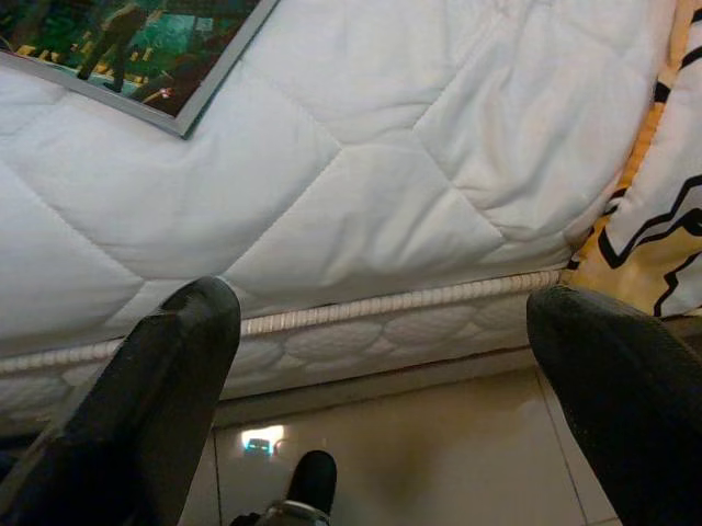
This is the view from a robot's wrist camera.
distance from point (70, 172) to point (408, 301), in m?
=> 0.188 m
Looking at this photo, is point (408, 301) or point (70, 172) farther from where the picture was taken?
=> Point (408, 301)
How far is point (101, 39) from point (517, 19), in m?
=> 0.209 m
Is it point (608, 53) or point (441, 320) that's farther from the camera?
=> Point (441, 320)
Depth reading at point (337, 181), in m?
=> 0.217 m
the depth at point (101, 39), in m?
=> 0.207 m
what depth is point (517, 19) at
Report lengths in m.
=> 0.237 m
